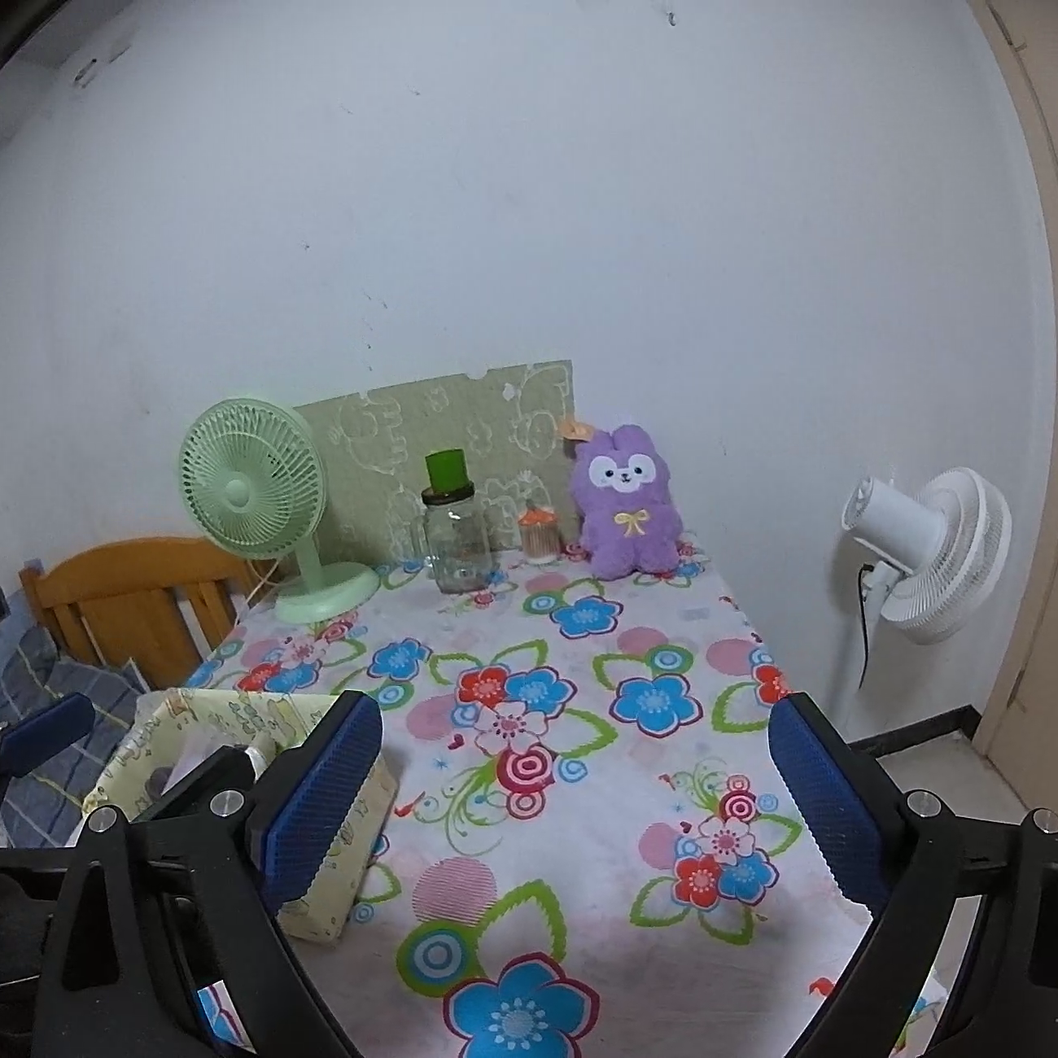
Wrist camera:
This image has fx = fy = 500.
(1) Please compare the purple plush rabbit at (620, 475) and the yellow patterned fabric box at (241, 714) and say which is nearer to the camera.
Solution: The yellow patterned fabric box.
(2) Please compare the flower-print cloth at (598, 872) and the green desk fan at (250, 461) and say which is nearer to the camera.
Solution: The flower-print cloth.
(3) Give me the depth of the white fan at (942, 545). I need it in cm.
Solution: 59.6 cm.
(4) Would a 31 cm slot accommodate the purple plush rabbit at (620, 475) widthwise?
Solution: Yes.
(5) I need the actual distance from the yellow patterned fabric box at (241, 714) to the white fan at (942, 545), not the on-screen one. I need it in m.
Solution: 0.866 m.
